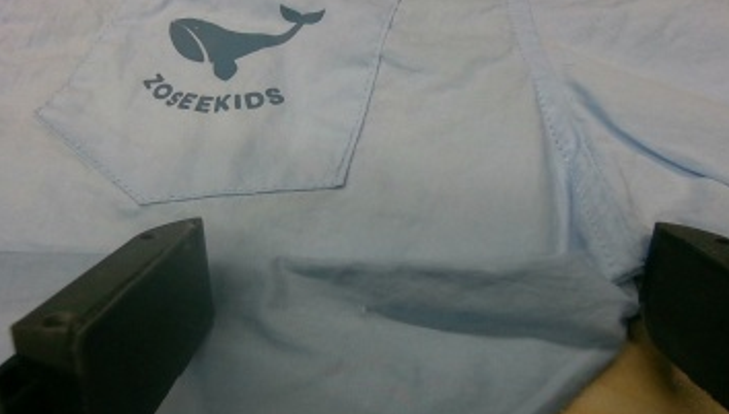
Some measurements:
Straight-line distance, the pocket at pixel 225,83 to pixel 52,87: 2.7 inches.
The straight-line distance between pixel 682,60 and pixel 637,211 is 3.6 inches.
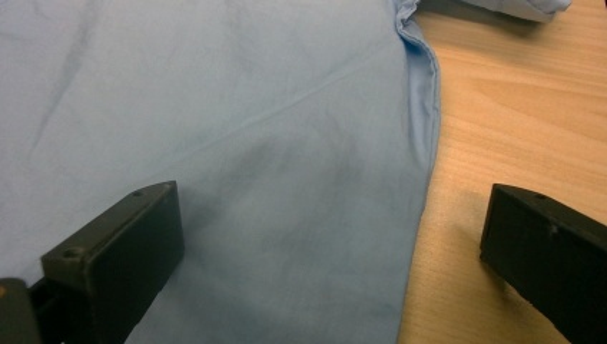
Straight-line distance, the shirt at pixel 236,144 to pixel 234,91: 1.1 inches.
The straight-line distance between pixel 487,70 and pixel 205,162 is 4.7 inches.
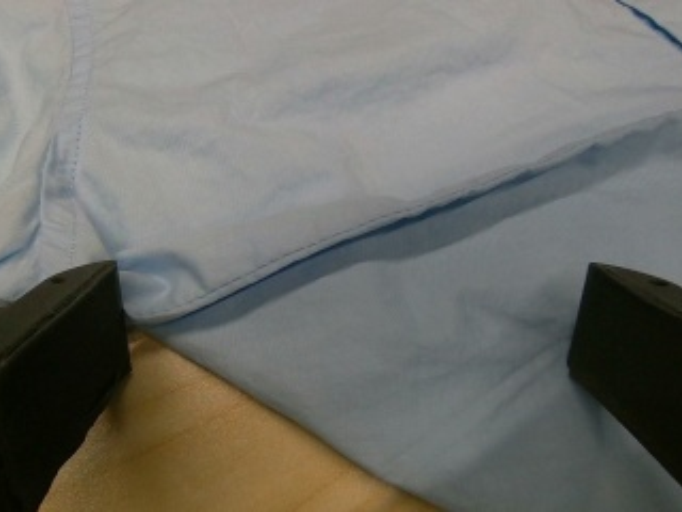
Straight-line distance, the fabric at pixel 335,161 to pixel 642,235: 2.9 inches.
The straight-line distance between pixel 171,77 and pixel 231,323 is 2.9 inches.
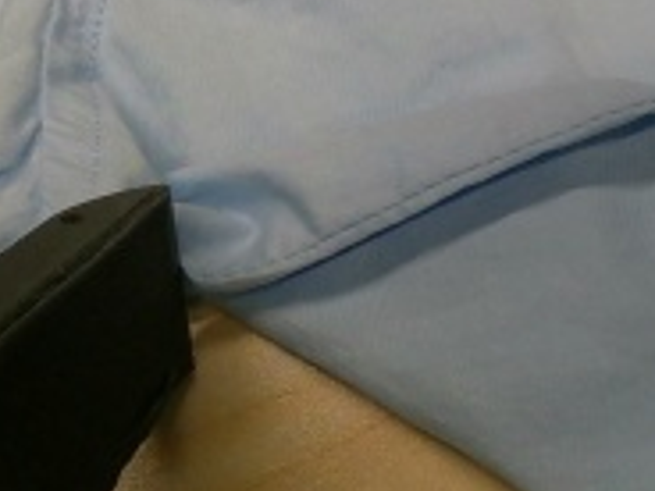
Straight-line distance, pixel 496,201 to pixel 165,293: 1.6 inches.
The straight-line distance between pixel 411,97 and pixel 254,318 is 1.4 inches.
